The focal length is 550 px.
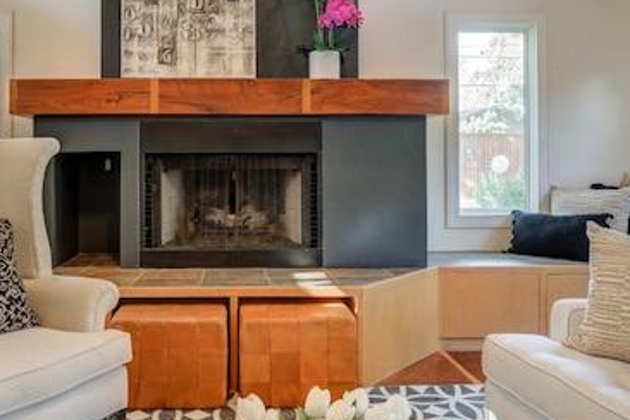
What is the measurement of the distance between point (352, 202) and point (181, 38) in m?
1.48

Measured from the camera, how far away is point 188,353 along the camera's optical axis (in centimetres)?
255

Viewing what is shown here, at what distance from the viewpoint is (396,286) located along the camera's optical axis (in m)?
3.03

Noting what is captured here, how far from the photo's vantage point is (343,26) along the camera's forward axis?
3453 millimetres

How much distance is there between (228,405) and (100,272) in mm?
1011

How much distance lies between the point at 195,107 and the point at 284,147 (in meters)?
0.56

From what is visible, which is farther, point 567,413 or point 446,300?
point 446,300

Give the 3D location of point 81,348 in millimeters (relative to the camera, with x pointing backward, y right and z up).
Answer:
(-1873, -815, -479)

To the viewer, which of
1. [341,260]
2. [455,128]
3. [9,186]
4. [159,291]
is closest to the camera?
[9,186]

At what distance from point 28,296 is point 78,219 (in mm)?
1464

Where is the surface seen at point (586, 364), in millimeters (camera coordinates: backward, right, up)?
(-1956, 856, -482)

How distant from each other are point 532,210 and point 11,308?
10.9 feet

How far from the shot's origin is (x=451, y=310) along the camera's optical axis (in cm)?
339

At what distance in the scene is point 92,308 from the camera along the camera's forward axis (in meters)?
2.02

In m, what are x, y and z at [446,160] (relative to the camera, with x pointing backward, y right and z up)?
(-3.85, 0.88, 0.35)

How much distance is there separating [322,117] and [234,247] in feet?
2.98

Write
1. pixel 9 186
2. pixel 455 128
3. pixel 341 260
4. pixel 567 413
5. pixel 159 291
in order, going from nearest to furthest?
pixel 567 413
pixel 9 186
pixel 159 291
pixel 341 260
pixel 455 128

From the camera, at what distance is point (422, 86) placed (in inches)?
122

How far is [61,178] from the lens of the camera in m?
3.09

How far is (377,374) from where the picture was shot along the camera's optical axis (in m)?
2.92

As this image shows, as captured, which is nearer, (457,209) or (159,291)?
(159,291)

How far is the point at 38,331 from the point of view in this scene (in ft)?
6.53

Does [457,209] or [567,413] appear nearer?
[567,413]
